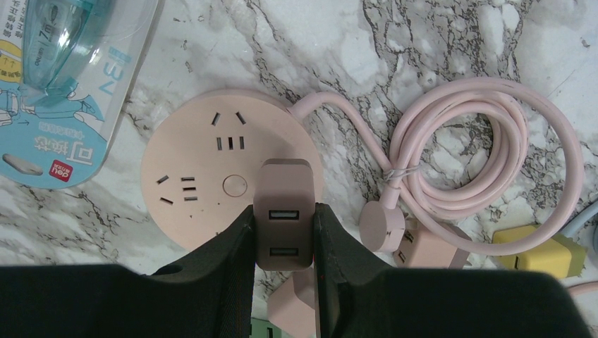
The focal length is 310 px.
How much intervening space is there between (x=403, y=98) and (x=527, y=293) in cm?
19.2

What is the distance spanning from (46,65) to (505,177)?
0.966 feet

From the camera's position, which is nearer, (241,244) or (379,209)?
(241,244)

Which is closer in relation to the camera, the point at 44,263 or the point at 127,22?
the point at 127,22

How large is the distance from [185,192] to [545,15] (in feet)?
0.85

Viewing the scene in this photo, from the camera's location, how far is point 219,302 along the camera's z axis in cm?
6.1

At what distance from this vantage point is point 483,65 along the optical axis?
20.6 cm

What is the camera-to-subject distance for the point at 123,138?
195 millimetres

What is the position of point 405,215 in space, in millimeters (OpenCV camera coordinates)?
(78, 33, 231)

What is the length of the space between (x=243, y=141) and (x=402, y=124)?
4.11 inches

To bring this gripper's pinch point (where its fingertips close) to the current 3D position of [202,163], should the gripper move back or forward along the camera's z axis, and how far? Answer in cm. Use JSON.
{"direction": "forward", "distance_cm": 2.8}

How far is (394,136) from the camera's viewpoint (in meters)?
0.21

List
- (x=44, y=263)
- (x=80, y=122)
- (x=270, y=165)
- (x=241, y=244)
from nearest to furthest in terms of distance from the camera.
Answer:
(x=241, y=244) < (x=270, y=165) < (x=80, y=122) < (x=44, y=263)

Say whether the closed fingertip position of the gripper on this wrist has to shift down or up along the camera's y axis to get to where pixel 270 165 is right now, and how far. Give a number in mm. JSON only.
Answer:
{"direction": "up", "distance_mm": 22}

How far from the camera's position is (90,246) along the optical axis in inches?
8.56

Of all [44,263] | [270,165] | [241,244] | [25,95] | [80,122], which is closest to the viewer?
[241,244]

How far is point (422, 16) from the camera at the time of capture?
7.51 inches

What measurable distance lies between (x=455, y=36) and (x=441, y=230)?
0.13 meters

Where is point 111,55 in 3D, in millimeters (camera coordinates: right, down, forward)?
(-110, -68, 175)

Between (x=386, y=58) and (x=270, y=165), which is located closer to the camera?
(x=270, y=165)

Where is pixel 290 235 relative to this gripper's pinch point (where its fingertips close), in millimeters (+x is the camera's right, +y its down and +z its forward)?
(2, 8, -20)

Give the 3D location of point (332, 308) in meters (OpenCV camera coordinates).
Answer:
(0.006, 0.027, 0.061)

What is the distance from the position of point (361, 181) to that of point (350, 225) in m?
0.04

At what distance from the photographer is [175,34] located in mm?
178

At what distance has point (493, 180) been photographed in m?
0.22

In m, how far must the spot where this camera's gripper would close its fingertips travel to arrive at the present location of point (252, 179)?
0.04

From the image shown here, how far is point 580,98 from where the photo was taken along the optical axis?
0.735 ft
